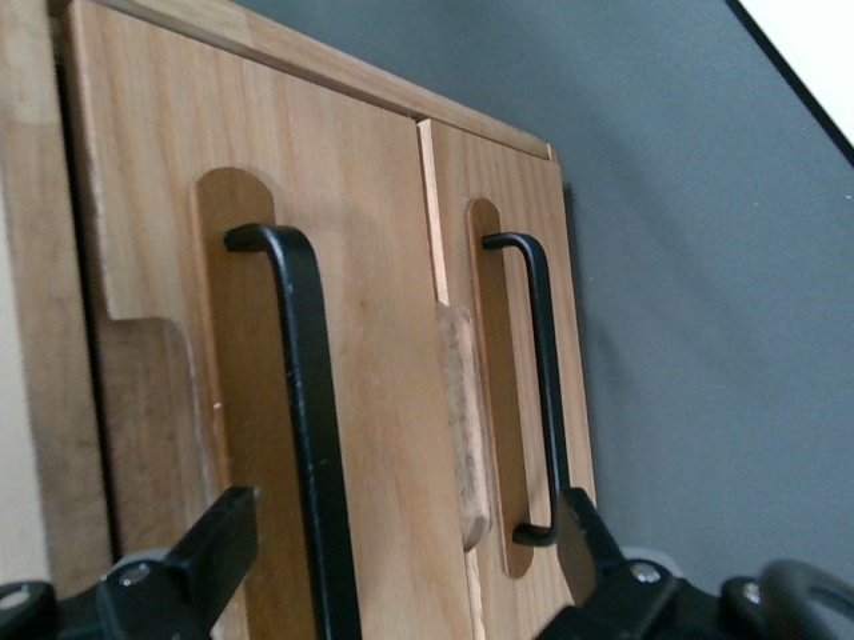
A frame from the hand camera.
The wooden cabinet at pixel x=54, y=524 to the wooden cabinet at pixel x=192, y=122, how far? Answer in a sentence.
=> Measured point to point, the wooden cabinet at pixel x=54, y=524 and the wooden cabinet at pixel x=192, y=122 are 118 millimeters apart.
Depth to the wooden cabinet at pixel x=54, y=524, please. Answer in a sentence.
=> Along the camera's viewing axis, the wooden cabinet at pixel x=54, y=524 is 122 millimeters out.
